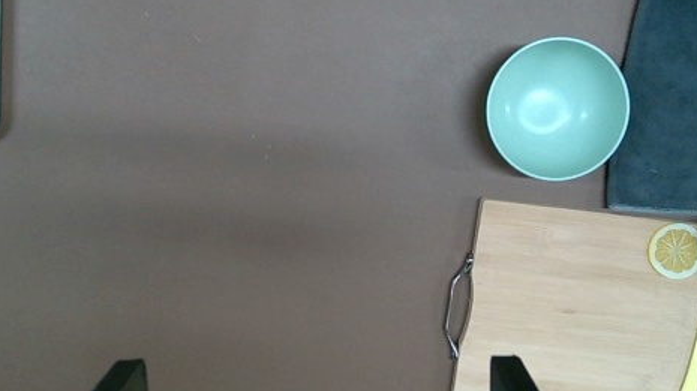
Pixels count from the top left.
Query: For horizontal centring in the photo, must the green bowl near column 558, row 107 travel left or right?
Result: left
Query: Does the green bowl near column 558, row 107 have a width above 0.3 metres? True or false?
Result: False
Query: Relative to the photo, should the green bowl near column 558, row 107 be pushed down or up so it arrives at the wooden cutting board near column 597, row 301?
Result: down
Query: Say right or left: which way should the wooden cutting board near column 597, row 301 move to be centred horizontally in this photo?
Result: left
